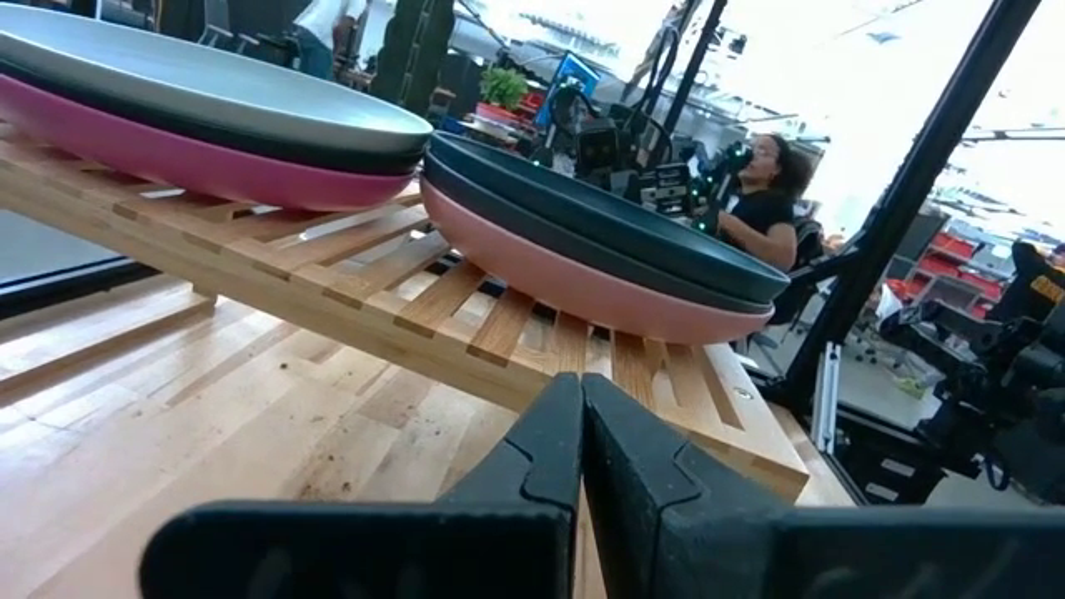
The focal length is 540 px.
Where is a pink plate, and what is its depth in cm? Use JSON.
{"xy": [601, 298], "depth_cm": 22.8}
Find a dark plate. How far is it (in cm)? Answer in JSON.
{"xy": [578, 207], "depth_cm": 21.5}
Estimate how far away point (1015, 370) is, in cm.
76.9
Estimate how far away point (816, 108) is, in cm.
473.8
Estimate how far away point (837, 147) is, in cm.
467.8
